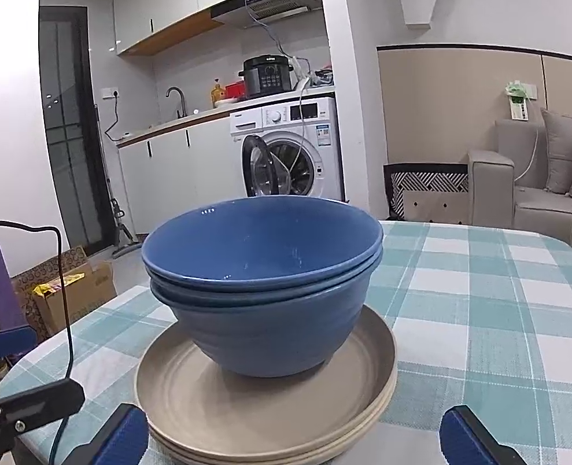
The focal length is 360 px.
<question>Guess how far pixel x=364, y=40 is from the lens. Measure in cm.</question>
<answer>The camera sees pixel x=364, y=40 at a depth of 179.1 cm.</answer>
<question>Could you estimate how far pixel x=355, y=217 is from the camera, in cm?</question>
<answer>Along the camera's viewing axis, pixel x=355, y=217 is 27.9 cm out.</answer>
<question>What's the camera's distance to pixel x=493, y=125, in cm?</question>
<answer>The camera sees pixel x=493, y=125 at a depth of 183.6 cm.</answer>
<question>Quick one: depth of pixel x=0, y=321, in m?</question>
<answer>The distance between the lens and pixel x=0, y=321 is 1.093 m.</answer>
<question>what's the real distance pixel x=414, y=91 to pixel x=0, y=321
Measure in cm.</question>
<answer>Between pixel x=414, y=91 and pixel x=0, y=321, the distance is 250.4 cm.</answer>
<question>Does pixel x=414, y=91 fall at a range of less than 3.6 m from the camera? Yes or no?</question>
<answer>Yes.</answer>
